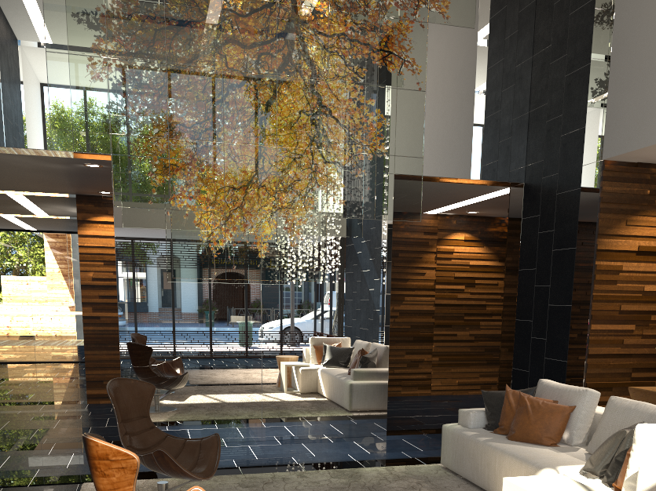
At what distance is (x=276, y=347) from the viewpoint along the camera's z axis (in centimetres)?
707

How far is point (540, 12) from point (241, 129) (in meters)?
3.69

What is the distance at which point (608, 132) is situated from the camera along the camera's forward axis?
257 inches

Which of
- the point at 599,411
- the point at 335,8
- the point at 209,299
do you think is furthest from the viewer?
the point at 209,299

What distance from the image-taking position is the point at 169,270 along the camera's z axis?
6864 millimetres

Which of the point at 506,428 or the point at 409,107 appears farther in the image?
the point at 409,107

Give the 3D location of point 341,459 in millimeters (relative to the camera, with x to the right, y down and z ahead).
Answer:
(122, 1987, 6171)

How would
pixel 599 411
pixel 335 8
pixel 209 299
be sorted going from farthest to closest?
1. pixel 209 299
2. pixel 335 8
3. pixel 599 411

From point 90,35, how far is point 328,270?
2.92 metres

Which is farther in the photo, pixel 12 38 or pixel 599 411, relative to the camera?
pixel 12 38

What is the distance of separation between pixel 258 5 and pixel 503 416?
156 inches

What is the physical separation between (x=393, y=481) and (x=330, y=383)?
6.40ft

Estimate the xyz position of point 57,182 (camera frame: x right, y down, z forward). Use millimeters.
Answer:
(-3182, -697, 8532)

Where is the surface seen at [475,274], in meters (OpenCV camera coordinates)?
(2.32, 0.45, 10.87)

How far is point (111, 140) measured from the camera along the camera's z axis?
593 centimetres

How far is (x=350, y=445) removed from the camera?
6767mm

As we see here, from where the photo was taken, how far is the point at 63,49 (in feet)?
19.4

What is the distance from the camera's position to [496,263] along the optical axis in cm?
1096

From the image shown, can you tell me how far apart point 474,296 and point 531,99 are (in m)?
3.72

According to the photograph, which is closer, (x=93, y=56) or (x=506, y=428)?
(x=506, y=428)

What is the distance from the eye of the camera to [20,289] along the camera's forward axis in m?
15.0

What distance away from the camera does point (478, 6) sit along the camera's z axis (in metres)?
7.85

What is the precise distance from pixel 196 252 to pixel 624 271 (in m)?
4.01
